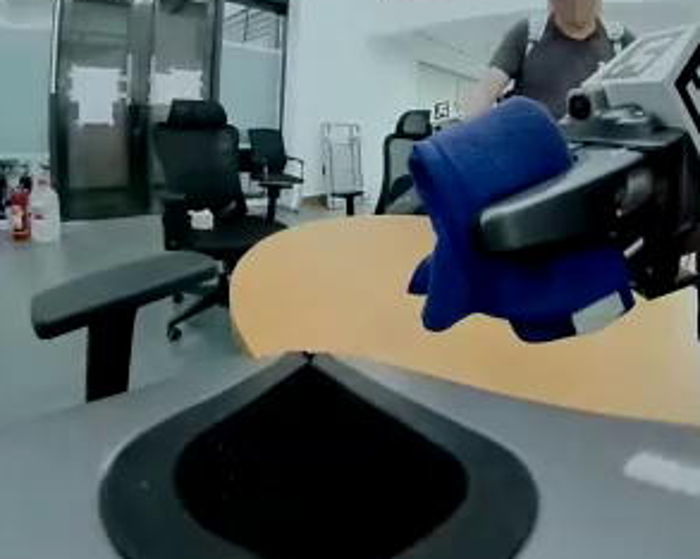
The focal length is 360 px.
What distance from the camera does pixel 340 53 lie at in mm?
3807

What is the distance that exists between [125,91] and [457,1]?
3617 millimetres

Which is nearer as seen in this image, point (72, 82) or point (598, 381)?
point (598, 381)

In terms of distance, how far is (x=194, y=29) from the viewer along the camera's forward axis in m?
2.817

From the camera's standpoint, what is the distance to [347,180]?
4501 millimetres

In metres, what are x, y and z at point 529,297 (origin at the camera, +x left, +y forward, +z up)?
(-0.102, 0.202, -0.013)

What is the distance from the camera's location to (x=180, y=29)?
272.5 centimetres

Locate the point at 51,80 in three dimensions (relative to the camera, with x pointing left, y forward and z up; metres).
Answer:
(2.571, 2.131, 1.575)

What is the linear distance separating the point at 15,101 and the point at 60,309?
3.404m

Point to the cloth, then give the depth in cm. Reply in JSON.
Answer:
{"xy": [486, 156], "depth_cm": 18.0}

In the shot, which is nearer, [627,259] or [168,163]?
[627,259]

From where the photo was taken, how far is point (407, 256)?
0.784 m

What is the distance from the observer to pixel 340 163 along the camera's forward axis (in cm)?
435.9

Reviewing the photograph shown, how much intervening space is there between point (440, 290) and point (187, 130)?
190.6 cm

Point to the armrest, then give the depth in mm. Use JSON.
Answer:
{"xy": [120, 287], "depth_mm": 370}

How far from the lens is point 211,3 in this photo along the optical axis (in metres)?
2.792

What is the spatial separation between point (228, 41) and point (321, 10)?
3.930 feet

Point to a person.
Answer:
[567, 39]

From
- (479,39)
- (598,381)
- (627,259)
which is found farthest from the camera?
(479,39)

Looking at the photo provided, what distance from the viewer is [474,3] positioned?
2979 mm
